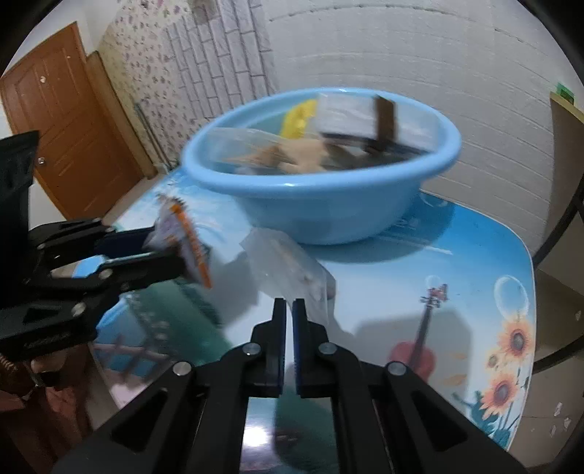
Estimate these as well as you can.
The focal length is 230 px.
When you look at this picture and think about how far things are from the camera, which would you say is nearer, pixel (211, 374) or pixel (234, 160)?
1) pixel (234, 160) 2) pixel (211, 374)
2
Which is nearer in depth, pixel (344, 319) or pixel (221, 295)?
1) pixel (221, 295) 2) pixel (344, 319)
2
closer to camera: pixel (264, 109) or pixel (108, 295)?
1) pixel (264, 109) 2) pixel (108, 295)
2
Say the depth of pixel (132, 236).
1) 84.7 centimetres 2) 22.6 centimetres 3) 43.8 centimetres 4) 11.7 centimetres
4
